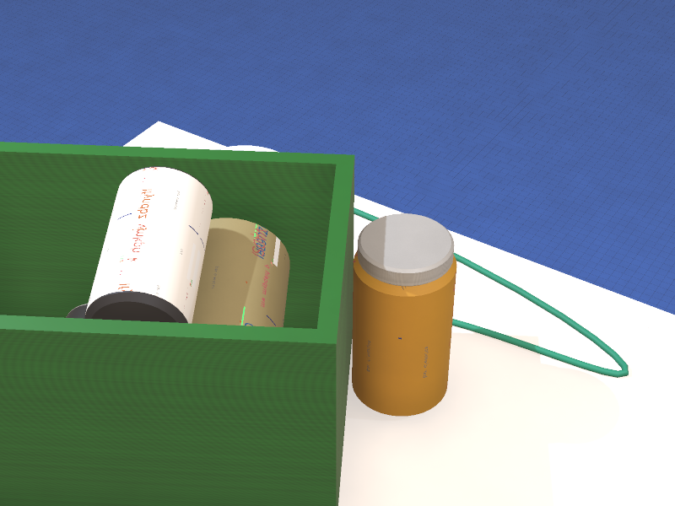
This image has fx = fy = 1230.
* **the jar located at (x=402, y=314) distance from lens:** 84.6 centimeters
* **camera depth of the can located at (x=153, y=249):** 77.7 centimeters
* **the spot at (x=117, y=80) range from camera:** 277.5 centimeters
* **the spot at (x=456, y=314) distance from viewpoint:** 100.7 centimeters
